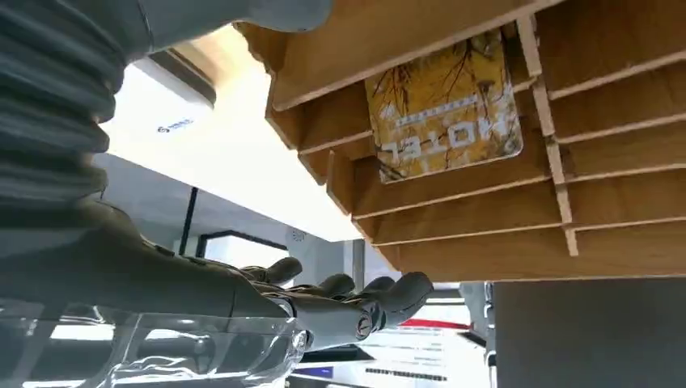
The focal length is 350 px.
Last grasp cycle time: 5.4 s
1. Is the camera more than 20 centimeters away from point (576, 156)? True or false?
False.
2. Is point (548, 140) more distant from the camera than 30 centimeters? True or false?
False.
3. If you measured from the camera, would the card near (446, 109) or point (529, 233) be closer?
The card near (446, 109).
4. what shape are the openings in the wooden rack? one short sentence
They look like rectangular slots.
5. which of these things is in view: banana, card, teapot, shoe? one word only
Card
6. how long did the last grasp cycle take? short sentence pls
The last grasp cycle took 5.4 s.
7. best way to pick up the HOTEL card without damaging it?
Grip it lightly by the edges so it doesn't bend or get scratched.
8. From where this photo was taken, how far away is point (291, 61)?
15.8 centimeters.
